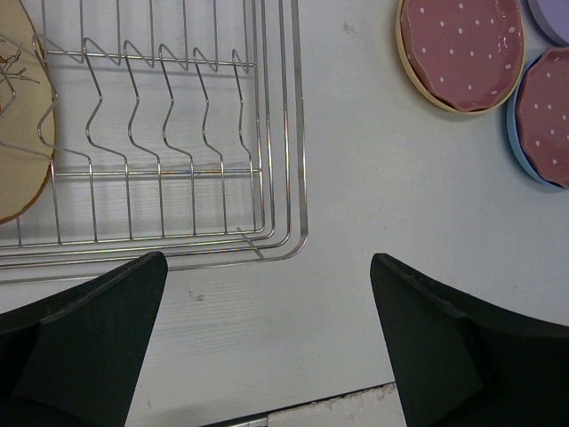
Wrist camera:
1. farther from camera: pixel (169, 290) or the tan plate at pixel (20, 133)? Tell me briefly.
My answer is pixel (169, 290).
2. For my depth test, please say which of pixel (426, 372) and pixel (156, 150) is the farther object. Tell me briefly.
The more distant is pixel (156, 150).
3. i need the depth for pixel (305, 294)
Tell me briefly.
Somewhere near 0.398 meters.
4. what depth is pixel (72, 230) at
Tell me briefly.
It's roughly 0.330 meters from the lens.
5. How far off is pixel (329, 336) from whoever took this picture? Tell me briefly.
I'd estimate 0.407 meters.
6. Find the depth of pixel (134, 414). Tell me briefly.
Somewhere near 0.347 meters.
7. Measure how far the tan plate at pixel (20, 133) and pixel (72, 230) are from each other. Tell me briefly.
About 0.095 meters apart.
